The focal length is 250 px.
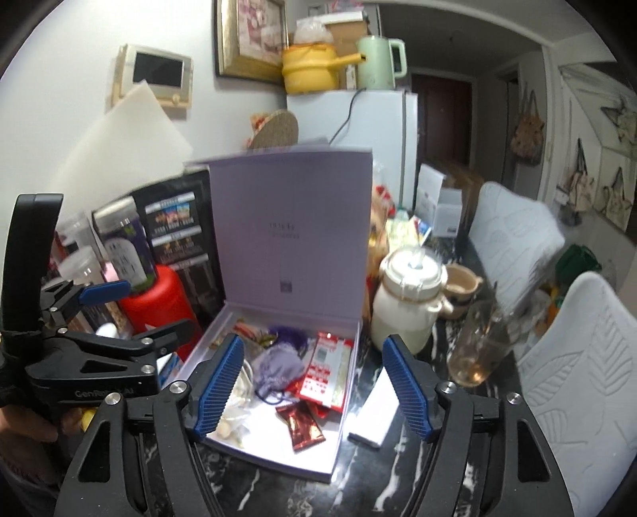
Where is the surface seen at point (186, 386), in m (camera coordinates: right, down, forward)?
(-0.049, 0.044, 0.077)

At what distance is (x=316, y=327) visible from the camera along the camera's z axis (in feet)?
1.228

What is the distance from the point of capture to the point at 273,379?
30.1 cm

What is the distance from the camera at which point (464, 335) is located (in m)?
0.279

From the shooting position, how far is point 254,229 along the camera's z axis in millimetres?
326

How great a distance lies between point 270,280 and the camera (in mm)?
356

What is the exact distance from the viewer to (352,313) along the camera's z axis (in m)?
0.347

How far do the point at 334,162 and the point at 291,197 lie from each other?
0.227 ft

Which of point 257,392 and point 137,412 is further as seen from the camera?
point 257,392

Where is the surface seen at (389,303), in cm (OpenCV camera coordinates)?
(9.9, 4.2, 30.5)

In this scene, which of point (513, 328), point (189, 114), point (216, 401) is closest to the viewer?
point (216, 401)

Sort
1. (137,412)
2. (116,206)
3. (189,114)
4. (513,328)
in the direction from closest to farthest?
(137,412) → (116,206) → (513,328) → (189,114)

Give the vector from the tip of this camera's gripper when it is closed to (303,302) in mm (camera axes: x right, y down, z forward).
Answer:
(-16, 10, 229)

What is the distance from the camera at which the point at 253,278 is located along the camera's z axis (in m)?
0.361

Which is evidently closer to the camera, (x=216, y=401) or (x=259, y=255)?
(x=216, y=401)

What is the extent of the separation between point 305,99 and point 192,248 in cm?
78.3

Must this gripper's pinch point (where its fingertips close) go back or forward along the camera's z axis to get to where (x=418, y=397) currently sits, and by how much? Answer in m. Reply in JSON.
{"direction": "back", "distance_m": 0.052}

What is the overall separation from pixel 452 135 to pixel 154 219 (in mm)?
3851

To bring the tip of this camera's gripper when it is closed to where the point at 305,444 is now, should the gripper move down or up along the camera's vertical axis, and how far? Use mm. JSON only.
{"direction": "down", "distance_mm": 172}

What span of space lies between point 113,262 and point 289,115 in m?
0.534

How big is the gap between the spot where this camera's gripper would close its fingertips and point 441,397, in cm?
7.3

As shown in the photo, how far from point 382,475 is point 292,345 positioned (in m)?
0.232

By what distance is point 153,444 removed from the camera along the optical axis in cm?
22.3

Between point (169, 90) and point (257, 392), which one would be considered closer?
point (257, 392)

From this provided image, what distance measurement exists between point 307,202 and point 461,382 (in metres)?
0.340

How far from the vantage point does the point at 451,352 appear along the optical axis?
1.131 feet

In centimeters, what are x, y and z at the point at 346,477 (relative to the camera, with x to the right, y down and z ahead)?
(3.8, 24.0, 20.8)
